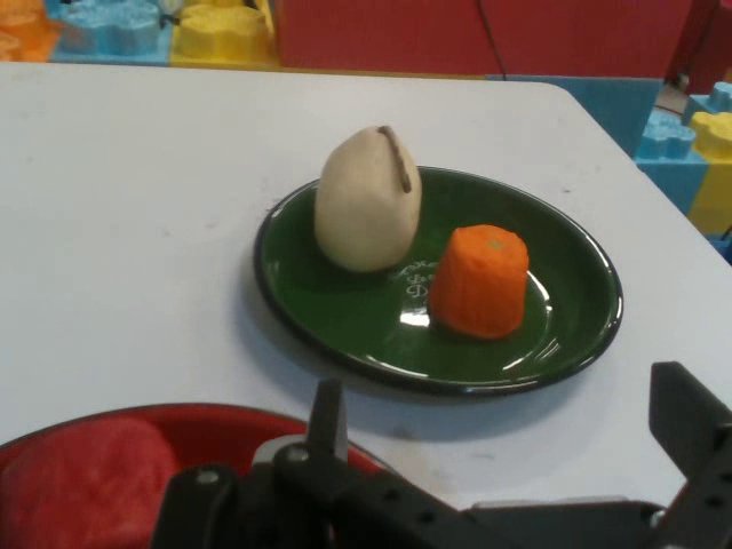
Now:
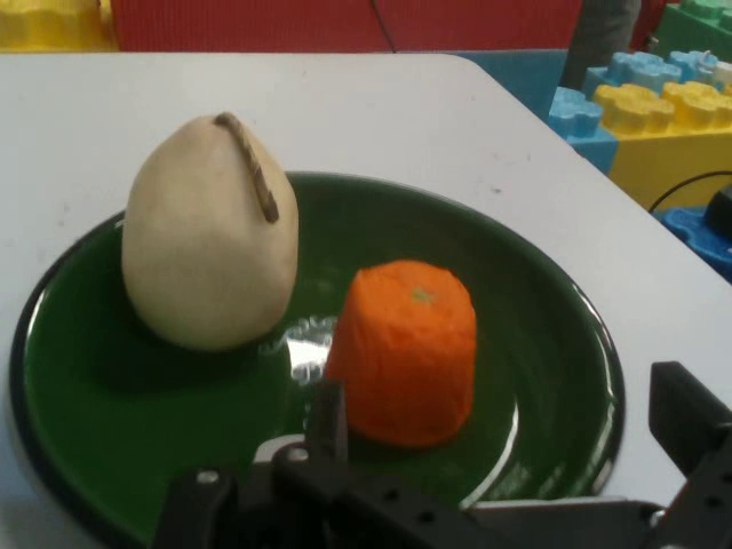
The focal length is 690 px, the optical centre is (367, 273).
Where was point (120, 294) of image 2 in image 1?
[307, 232]
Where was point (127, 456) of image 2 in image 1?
[312, 320]
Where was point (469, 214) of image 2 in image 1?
[537, 202]
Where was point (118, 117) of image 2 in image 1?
[295, 121]
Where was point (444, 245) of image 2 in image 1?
[517, 222]
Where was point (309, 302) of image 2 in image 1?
[422, 252]
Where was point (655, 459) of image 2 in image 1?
[642, 366]
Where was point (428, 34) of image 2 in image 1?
[535, 61]
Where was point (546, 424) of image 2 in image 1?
[568, 334]
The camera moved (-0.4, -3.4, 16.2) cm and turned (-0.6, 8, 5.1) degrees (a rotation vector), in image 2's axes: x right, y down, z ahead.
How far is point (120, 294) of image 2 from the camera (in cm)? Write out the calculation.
In image 1: (307, 232)
Lens distortion: small
With the camera's turn undone = (307, 232) rotated by (0.6, -8, -5.1) degrees = (204, 234)
Parallax in x = 204 - 120 = 84 px
Pixels from centre = 204 - 367 = -163 px
Depth = (focal length · move right - pixels from centre · move ahead) / parallax = (690 · (-0.4) - (-163) · 16.2) / 84 = (-276 - (-2640.6)) / 84 = 2364.6 / 84 = 28.1 cm
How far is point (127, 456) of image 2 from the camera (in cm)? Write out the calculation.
In image 1: (312, 320)
Lens distortion: small
With the camera's turn undone = (312, 320) rotated by (0.6, -8, -5.1) degrees = (218, 323)
Parallax in y = 323 - 456 = -133 px
Pixels from centre = 323 - 273 = 50 px
Depth = (focal length · move down - pixels from centre · move ahead) / parallax = (690 · (-3.4) - 50 · 16.2) / (-133) = (-2346 - 810) / (-133) = -3156 / (-133) = 23.7 cm
